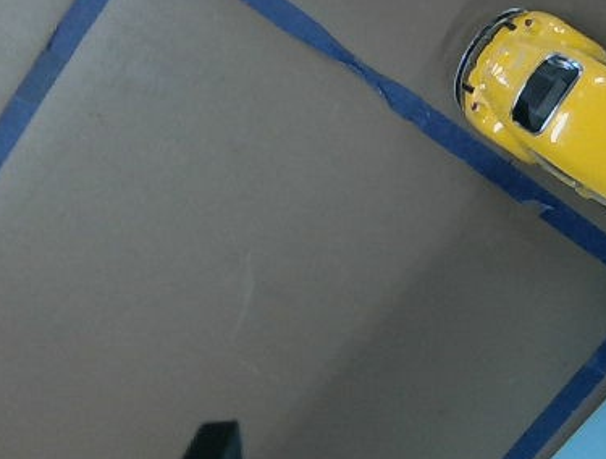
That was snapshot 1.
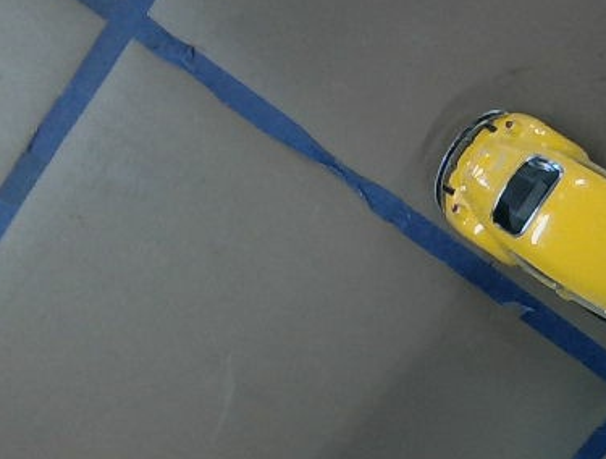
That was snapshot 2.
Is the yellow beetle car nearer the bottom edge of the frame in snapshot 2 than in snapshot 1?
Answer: yes
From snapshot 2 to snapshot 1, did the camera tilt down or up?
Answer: down
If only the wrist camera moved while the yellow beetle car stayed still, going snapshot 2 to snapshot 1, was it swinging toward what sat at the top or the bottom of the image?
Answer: the bottom
